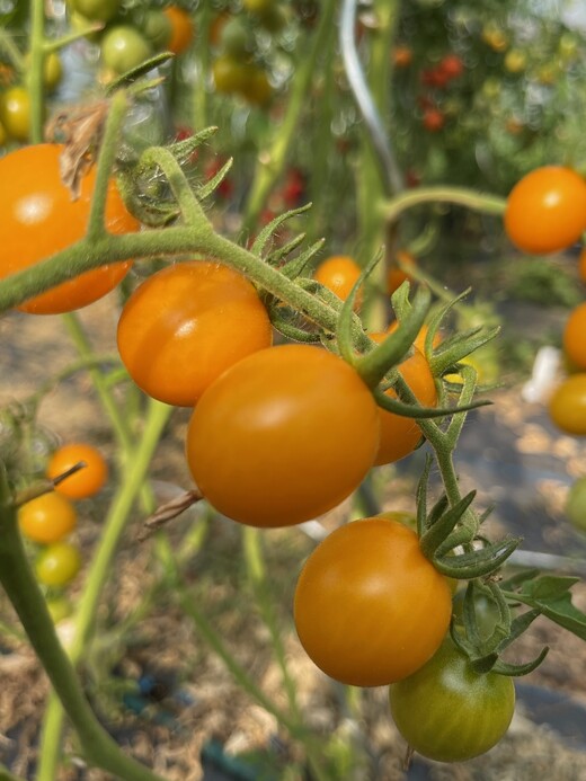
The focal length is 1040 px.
How far from the tomato with blossom end located at [283, 435] is the tomato calyx located at [497, 633]? No need to be exact. Answer in a sentence.
=> Measured point to point, the tomato calyx located at [497, 633] and the tomato with blossom end located at [283, 435] are 0.07 m apart.
whether the tomato cluster located at [61, 512] is farther from the viewer than the tomato calyx located at [497, 633]
=> Yes
In the actual world, the point at [219, 344] is how far from the tomato cluster located at [61, 512]? No need to be exact. Answer in a sentence.
=> The vector from the point at [219, 344] to the tomato cluster located at [61, 512] has a length of 0.28 m.
Judge whether the point at [410, 657] lies more than 0.12 m away from the camera.
=> Yes
How far from the camera would you say the green sepal located at [349, 317] is? No need to be exact. Answer in a sentence.
=> Looking through the camera, the green sepal located at [349, 317] is about 0.17 m away.
Find the depth of the tomato with blossom end located at [283, 435]. No need to be exact. Answer in a sentence.
=> The estimated depth of the tomato with blossom end located at [283, 435] from the camera is 0.17 m.
The green unripe tomato located at [452, 707] — depth? No need to be exact. Answer in a sentence.
=> By my estimate, the green unripe tomato located at [452, 707] is 0.20 m from the camera.
Please compute the straight-line distance between the green sepal located at [349, 317] and the green unripe tomato located at [452, 707]. No need to be exact. Answer in a sentence.
=> The estimated distance from the green unripe tomato located at [452, 707] to the green sepal located at [349, 317] is 0.08 m.
